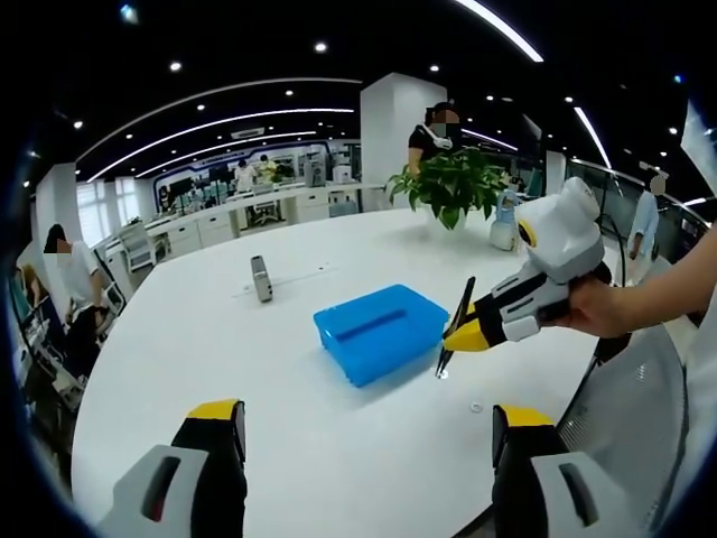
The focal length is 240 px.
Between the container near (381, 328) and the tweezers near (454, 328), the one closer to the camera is the tweezers.
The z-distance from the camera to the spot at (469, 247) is 725 mm.
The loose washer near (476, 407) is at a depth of 246 mm.
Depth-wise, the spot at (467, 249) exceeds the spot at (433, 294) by 231 mm.
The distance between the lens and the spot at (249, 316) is 423 mm.
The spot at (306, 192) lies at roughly 2396 mm from the camera.
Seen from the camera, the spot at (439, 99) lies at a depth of 2148 mm.
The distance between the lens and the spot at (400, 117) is 2165 mm.
